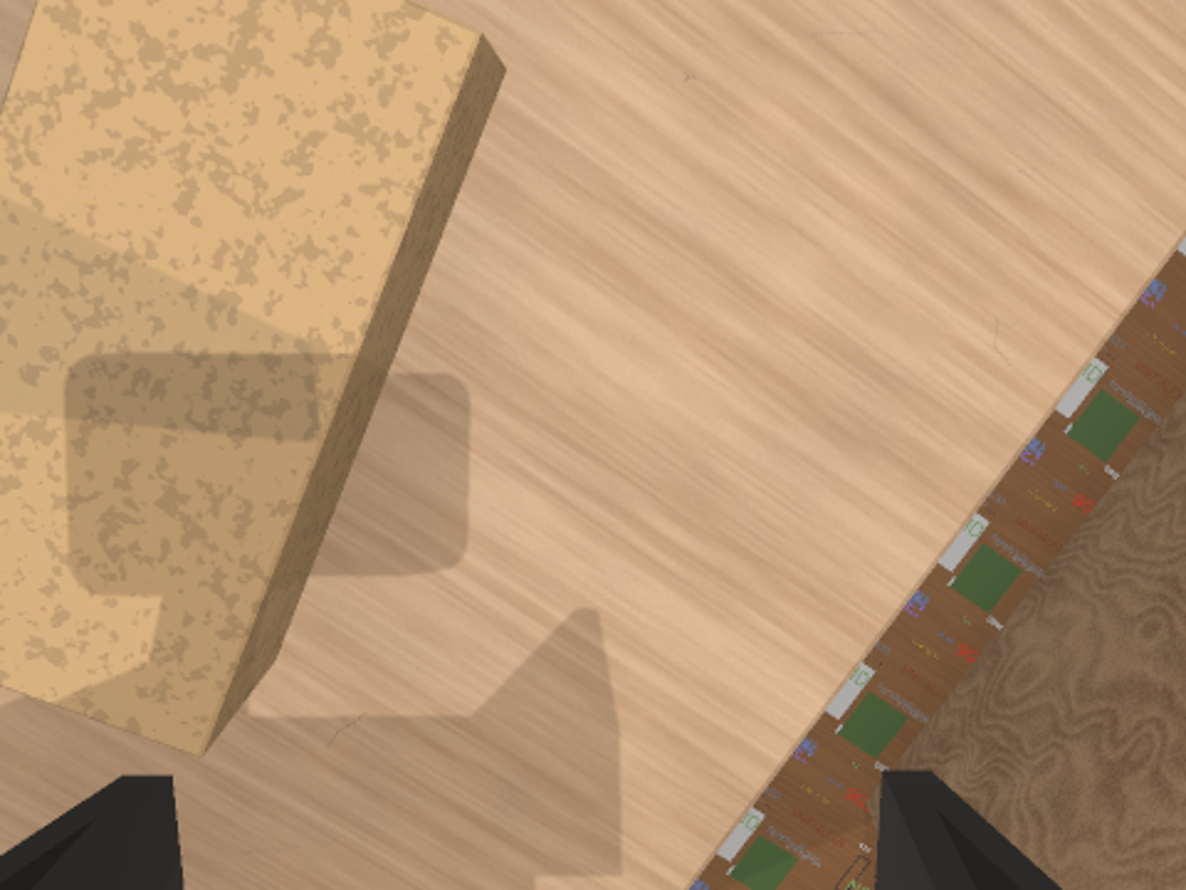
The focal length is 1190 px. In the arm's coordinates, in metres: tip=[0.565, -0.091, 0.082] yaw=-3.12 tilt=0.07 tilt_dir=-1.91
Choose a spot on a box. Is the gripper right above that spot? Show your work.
Box: at (169, 342)
Where the gripper would land: (578, 473)
Error right in the picture ≈ -0.071 m
Error up in the picture ≈ 0.036 m
Picture right, in the arm's axes = (cos(yaw), sin(yaw)) = (cos(-3.12), sin(-3.12)) = (-1.000, -0.022)
Picture up, in the arm's axes = (-sin(yaw), cos(yaw)) = (0.022, -1.000)
Move = error right · picture right + error up · picture up = -0.071 · (-1.000, -0.022) + 0.036 · (0.022, -1.000) = (0.072, -0.034) m
Goal = tip + move = (0.565, -0.091) + (0.072, -0.034) = (0.637, -0.125) m
Length of the move = √(0.072² + (-0.034)²) = 0.080 m
Lined up (within 0.02 m)? 0.080 ≥ 0.02, so no
